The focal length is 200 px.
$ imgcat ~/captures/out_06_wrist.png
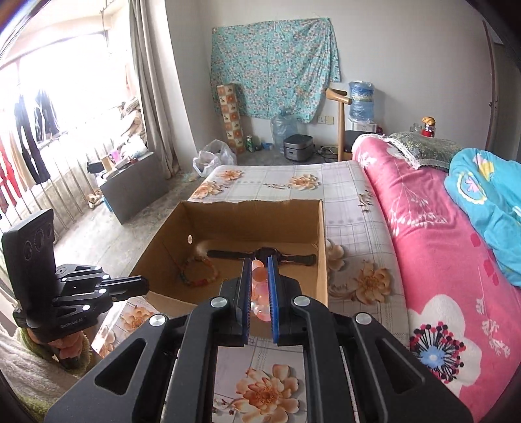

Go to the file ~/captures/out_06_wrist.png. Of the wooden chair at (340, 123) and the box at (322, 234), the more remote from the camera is the wooden chair.
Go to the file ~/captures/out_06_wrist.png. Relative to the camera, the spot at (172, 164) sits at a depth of 6.3 feet.
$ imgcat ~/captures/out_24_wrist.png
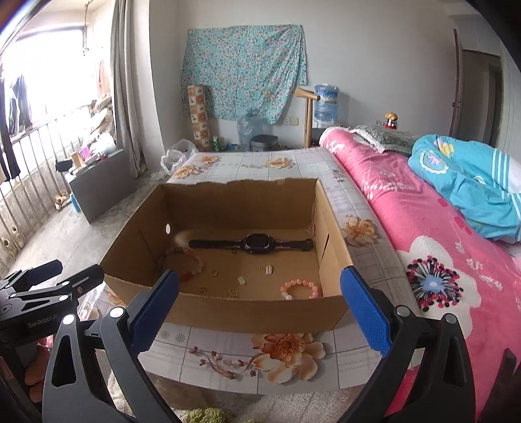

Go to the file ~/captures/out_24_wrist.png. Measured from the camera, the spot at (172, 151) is 5.4 feet away.
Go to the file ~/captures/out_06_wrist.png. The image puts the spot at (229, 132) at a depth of 6.6 feet.
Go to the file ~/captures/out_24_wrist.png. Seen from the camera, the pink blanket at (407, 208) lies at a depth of 1.3 feet.
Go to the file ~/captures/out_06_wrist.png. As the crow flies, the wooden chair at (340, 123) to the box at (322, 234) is 2.7 feet.
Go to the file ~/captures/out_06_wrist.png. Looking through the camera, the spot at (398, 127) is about 5.2 feet away.
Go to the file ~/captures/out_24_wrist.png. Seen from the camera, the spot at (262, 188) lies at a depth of 1.1 feet.
